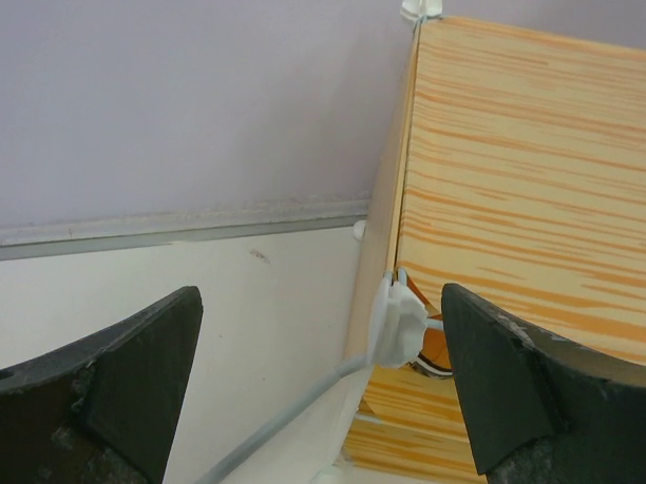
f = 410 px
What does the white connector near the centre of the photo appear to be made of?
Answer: The white connector appears to be made of plastic.
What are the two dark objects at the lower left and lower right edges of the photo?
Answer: Gripper fingers
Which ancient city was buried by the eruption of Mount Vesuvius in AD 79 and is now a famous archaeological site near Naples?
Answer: Pompeii
Which of the point at (19,209) or the white knob located at (397,321) is the shorter distance from the camera? Use a full sentence.
Answer: Of the white knob located at (397,321) and the point at (19,209), the one nearer the lens is the white knob located at (397,321).
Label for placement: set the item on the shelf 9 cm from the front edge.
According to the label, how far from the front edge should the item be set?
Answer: The item should be set 9 cm from the front edge.
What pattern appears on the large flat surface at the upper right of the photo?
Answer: It has a wood-grain pattern of orange streaks on a pale yellow background.
